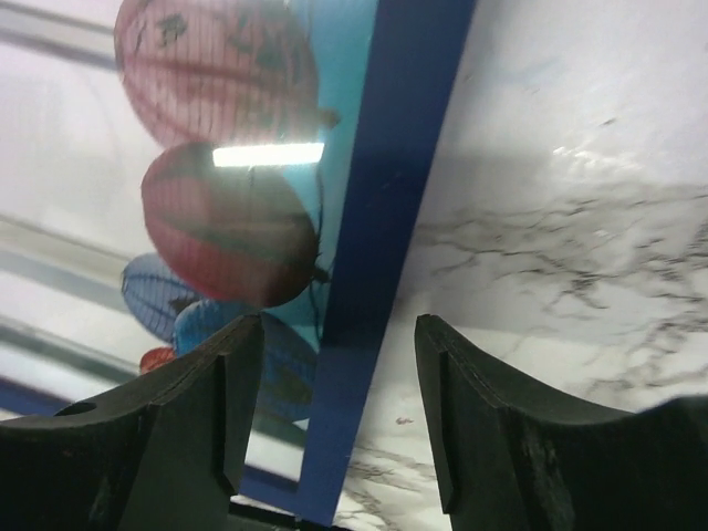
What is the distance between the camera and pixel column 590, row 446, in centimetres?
4.5 centimetres

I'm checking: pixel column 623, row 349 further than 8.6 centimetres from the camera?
yes

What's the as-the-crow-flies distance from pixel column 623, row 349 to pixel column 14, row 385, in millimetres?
293 millimetres

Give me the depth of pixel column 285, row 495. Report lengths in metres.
0.232 metres

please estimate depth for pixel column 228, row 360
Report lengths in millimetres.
106 millimetres

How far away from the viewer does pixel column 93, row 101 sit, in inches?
5.3 inches

